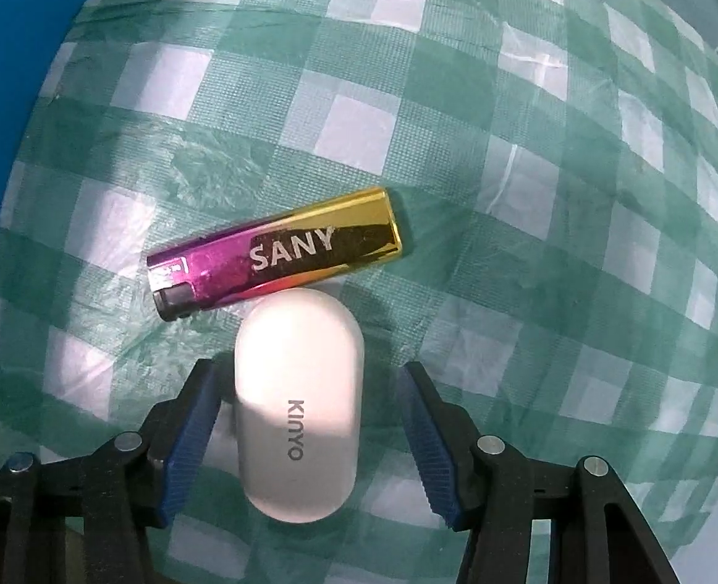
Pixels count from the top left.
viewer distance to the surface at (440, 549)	13.4 centimetres
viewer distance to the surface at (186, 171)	11.4 centimetres
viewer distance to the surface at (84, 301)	11.3 centimetres
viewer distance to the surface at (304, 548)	12.8 centimetres
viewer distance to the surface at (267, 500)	9.9 centimetres
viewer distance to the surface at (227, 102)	11.3 centimetres
